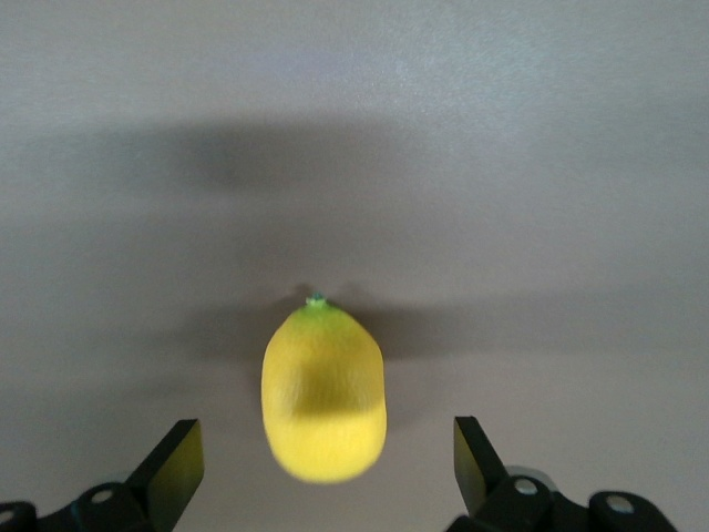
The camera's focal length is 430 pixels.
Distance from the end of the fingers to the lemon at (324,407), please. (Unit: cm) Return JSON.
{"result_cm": 1.0}

